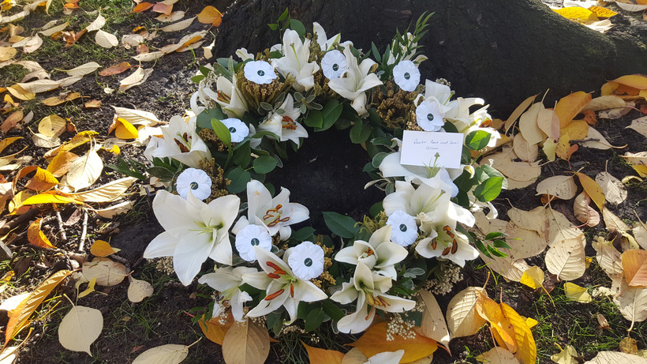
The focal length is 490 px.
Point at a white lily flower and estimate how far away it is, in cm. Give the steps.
Location: (192, 231)
Edge pixels: (145, 257), (240, 203)
Size in pixels = √((240 − 145)² + (257 − 203)²) = 109 px
Physical size ≈ 13.4 cm
Depth = focal length × physical size / size in pixels = 490 × 13.4 / 109 = 60.2 cm
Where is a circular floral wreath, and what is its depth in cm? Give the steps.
Location: (260, 144)
Edge pixels: (153, 201), (491, 166)
Size in pixels = √((491 − 153)² + (201 − 166)²) = 340 px
Physical size ≈ 45.2 cm
Depth = focal length × physical size / size in pixels = 490 × 45.2 / 340 = 65.1 cm
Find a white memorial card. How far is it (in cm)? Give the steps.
Location: (429, 148)
Edge pixels: (400, 148), (461, 149)
Size in pixels = √((461 − 400)² + (149 − 148)²) = 61 px
Physical size ≈ 8.3 cm
Depth = focal length × physical size / size in pixels = 490 × 8.3 / 61 = 66.7 cm
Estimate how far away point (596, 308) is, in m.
0.763
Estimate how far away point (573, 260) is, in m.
0.788
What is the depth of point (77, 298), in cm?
77.6
